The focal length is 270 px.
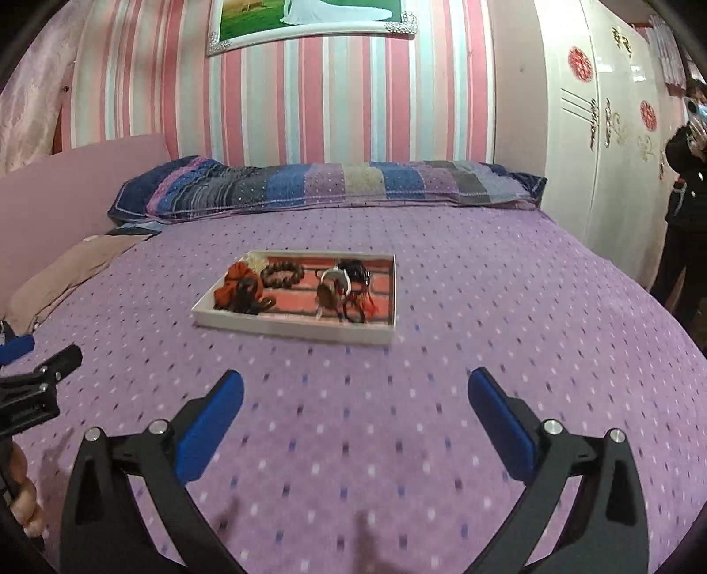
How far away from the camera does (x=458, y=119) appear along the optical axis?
55.95 inches

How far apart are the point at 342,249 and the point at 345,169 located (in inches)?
25.48

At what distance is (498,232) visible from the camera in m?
0.818

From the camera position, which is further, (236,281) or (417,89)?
(417,89)

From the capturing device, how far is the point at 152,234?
91.2cm

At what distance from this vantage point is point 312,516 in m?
0.176

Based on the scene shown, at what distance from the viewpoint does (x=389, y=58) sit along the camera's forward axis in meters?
1.224

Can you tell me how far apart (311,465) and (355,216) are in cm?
84.7

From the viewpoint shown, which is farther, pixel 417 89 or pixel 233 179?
pixel 417 89

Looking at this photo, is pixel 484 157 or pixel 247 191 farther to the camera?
pixel 484 157

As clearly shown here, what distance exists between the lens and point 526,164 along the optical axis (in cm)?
116.2

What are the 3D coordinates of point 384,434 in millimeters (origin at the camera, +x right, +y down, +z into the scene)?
(31, 153, 259)

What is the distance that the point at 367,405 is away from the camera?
29.4 centimetres

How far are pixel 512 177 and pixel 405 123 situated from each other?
0.731 meters

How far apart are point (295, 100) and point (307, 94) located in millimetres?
86

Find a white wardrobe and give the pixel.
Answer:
[592,133]

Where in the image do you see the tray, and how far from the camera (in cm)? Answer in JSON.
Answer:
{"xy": [292, 326], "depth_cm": 38.5}

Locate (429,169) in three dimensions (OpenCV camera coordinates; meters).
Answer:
(0.352, -0.567, 1.160)

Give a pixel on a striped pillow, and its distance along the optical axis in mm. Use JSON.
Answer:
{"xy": [327, 186], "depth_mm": 1061}

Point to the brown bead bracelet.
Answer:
[283,274]

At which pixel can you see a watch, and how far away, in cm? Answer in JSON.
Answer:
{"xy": [329, 289], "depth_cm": 44.3}

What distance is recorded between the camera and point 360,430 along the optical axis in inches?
10.39

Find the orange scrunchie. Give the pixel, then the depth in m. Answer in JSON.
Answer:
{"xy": [232, 283], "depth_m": 0.468}
